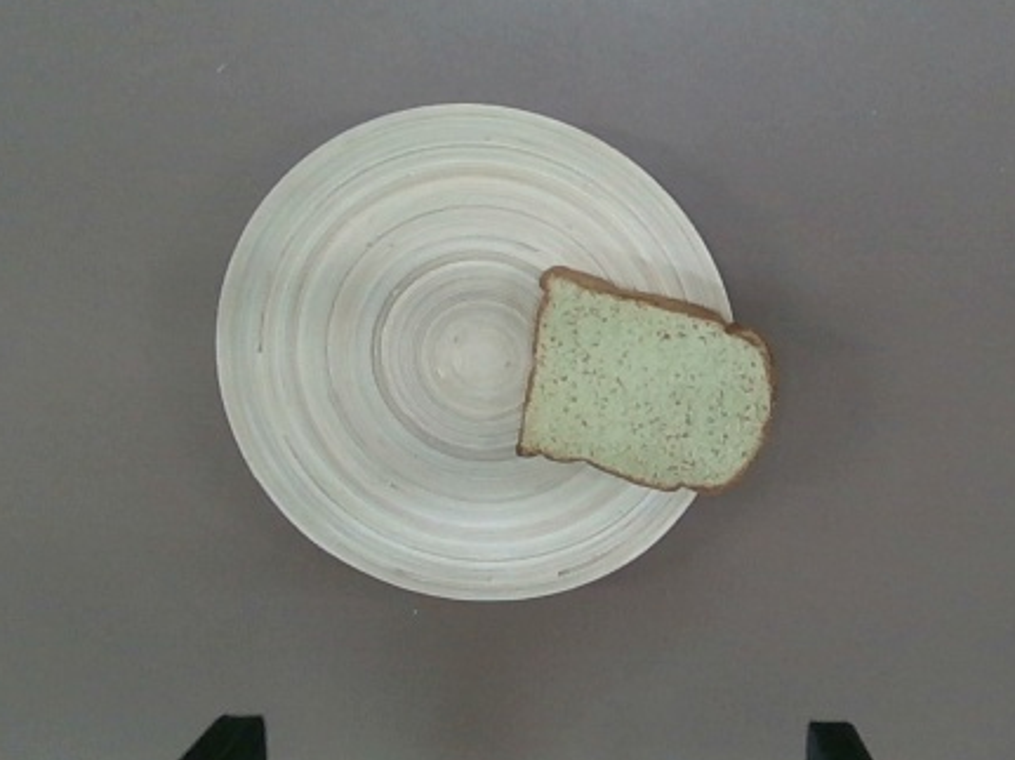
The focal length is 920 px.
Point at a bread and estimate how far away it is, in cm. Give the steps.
Location: (651, 389)
Opposite edges: (535, 359), (767, 418)
Size in the image = √((767 - 535)² + (418 - 359)²) = 239 px
Actual size ≈ 13.8 cm
Distance from the camera = focal length · actual size / size in the image = 920 · 13.8 / 239 = 53.1 cm
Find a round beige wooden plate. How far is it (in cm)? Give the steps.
Location: (380, 300)
Opposite edges: (417, 588), (515, 111)
Size in the image = √((515 - 417)² + (588 - 111)²) = 487 px
Actual size ≈ 30.2 cm
Distance from the camera = focal length · actual size / size in the image = 920 · 30.2 / 487 = 57.1 cm
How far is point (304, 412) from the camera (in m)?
0.552
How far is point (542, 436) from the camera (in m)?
0.550
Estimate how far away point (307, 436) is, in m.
0.556
